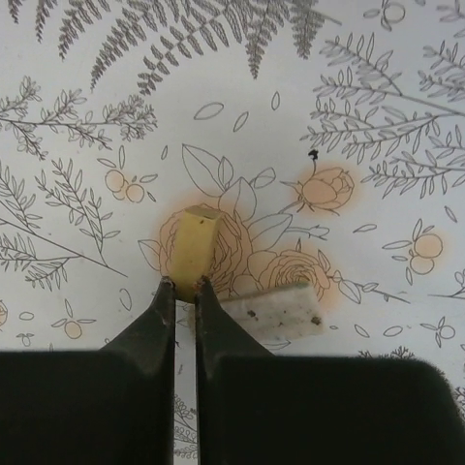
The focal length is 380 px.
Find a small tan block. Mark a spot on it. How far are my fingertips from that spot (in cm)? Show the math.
Where the fingertips would meet: at (187, 285), depth ≈ 14.9 cm
Small tan block: at (198, 250), depth ≈ 13.9 cm
Ahead = object depth − fingertip depth = 13.9 − 14.9 = -1.0 cm
Right of the fingertips ≈ 0.4 cm
Down from the fingertips ≈ -1.4 cm
Distance = √(ahead² + right² + down²) = √((-1.0)² + 0.4² + (-1.4)²) = 1.8 cm
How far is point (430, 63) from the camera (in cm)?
13.4
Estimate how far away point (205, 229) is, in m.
0.14
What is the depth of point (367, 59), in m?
0.14
